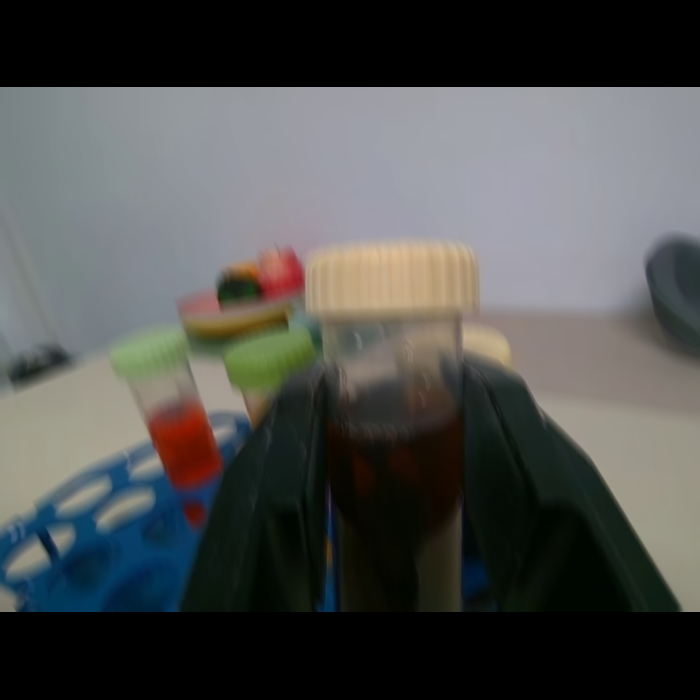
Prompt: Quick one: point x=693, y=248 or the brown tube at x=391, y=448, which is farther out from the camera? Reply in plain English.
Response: Point x=693, y=248, it's more distant.

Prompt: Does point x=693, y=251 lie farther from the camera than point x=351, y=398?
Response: yes

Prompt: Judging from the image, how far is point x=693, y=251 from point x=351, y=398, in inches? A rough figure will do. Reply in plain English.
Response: It comes to 17 inches.

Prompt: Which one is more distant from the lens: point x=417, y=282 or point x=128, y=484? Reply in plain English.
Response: It's point x=128, y=484.

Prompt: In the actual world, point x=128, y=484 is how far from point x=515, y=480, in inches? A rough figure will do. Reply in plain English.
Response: It's about 8 inches.

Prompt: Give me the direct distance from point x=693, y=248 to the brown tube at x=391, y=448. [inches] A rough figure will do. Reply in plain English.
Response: approx 17 inches

